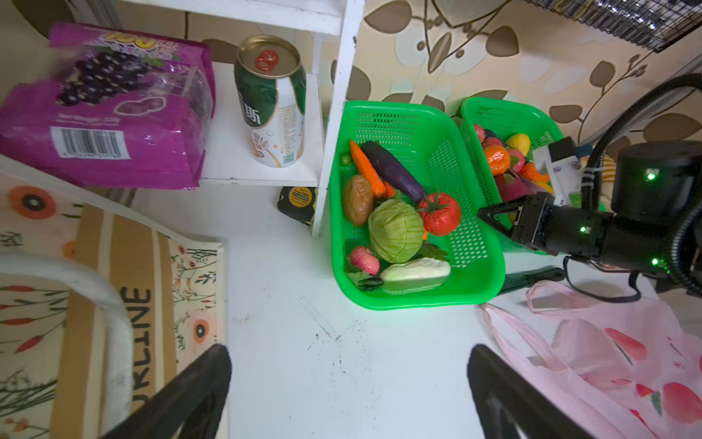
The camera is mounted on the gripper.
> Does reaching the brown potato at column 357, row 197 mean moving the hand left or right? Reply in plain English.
The brown potato at column 357, row 197 is positioned to the gripper's right.
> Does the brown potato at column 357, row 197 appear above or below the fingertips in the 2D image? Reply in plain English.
The brown potato at column 357, row 197 appears above the fingertips in the 2D image.
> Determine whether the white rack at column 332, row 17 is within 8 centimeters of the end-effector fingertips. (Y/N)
N
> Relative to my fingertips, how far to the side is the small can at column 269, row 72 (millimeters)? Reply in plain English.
The lateral move that lines the hand up with the small can at column 269, row 72 is 68 millimeters to the left.
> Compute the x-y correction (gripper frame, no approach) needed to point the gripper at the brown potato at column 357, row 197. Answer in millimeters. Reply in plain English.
In gripper coordinates, pointing the fingers straight at the brown potato at column 357, row 197 calls for a shift of 16 millimeters to the right and 73 millimeters down.
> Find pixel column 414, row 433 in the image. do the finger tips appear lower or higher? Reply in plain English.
In the image, the finger tips appear higher than pixel column 414, row 433.
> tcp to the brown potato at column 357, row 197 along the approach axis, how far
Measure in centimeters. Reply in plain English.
Moving straight along its axis, the tool tip reaches the level of the brown potato at column 357, row 197 after 33.9 centimeters.
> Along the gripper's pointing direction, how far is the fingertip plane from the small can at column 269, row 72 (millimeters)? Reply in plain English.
The approach-axis offset between the TCP and the small can at column 269, row 72 is 183 millimeters.
